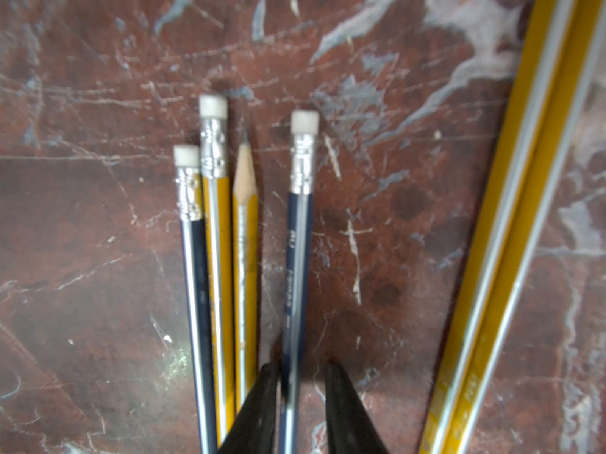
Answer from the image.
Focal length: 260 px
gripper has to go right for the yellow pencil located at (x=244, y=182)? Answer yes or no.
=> No.
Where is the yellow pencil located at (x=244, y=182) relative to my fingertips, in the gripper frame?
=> Left by 1.6 centimeters, up by 6.7 centimeters, forward by 0.7 centimeters.
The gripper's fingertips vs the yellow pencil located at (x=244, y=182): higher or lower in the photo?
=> Lower.
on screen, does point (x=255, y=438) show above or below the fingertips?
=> Below.
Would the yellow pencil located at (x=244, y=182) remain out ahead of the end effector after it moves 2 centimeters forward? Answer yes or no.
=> No.
